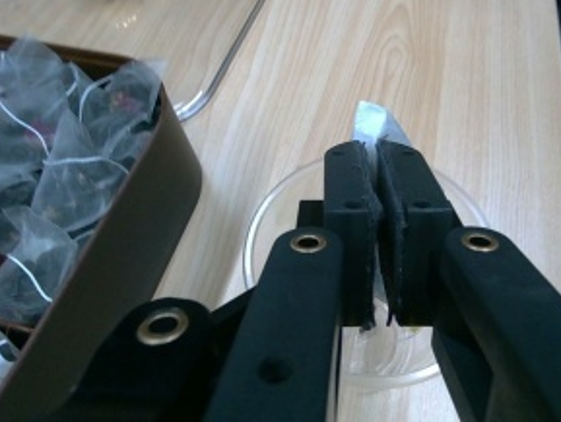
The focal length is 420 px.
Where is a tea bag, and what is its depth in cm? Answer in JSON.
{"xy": [82, 177], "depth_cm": 17.3}
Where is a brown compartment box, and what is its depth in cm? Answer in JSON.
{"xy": [111, 282], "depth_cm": 17.1}
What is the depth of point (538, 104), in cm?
27.4
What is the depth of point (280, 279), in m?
0.07
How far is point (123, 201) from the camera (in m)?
0.17
